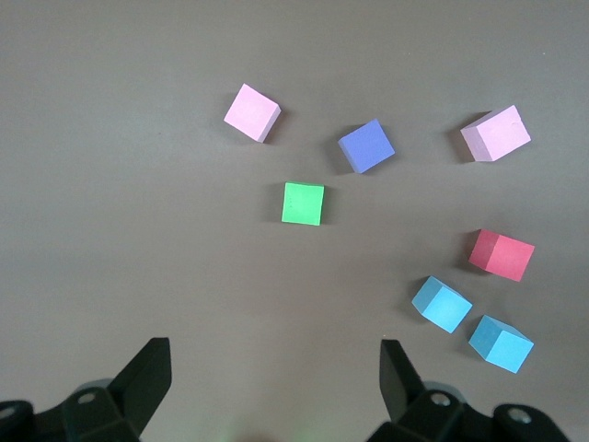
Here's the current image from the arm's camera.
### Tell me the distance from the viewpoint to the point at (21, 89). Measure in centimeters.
It's 59.5 cm away.

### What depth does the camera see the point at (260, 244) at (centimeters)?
It's about 62.8 cm away.

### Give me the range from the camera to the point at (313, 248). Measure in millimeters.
I'd estimate 627 mm.

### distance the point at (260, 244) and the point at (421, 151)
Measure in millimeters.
Around 317 mm, point to point.

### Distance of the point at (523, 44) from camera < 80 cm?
yes

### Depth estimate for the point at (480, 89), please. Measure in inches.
Somewhere near 22.8 in.

